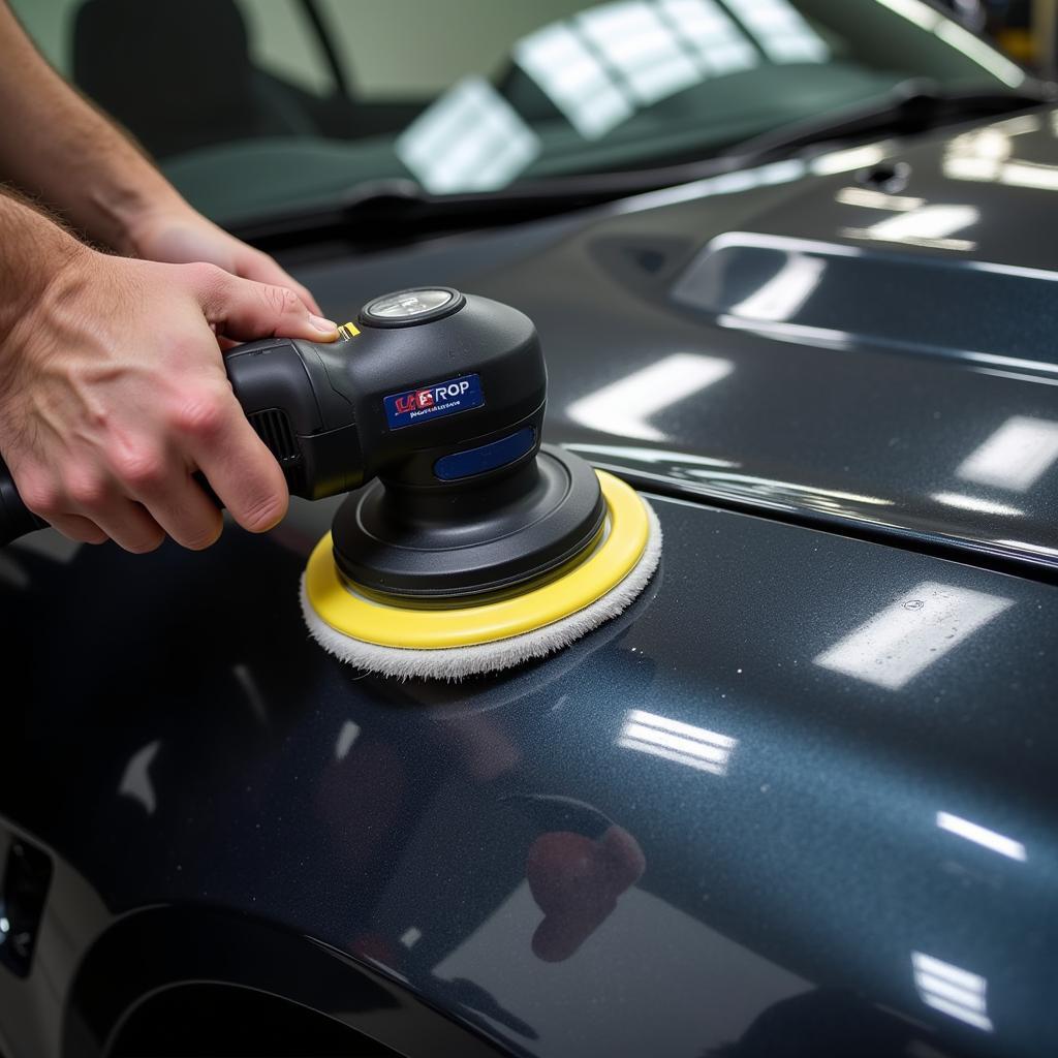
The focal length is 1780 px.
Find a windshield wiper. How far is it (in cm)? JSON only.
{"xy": [600, 187], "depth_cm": 120.7}
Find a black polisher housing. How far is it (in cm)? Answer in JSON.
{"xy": [429, 446], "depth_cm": 79.9}
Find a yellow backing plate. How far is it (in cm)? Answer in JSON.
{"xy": [489, 614], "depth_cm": 78.7}
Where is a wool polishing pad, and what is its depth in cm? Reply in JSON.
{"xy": [488, 617], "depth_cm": 78.5}
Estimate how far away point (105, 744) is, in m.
0.84
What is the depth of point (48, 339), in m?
0.81
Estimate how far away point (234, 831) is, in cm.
78.1
